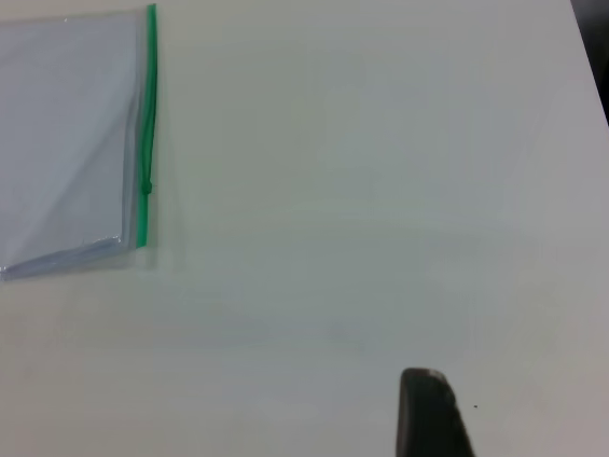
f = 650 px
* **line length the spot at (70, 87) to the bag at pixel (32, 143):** 70 mm
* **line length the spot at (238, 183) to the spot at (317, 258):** 99 mm
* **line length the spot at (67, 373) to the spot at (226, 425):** 125 mm
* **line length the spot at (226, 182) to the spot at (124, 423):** 215 mm
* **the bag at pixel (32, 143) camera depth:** 588 mm
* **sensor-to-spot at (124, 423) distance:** 462 mm
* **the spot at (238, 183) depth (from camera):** 567 mm
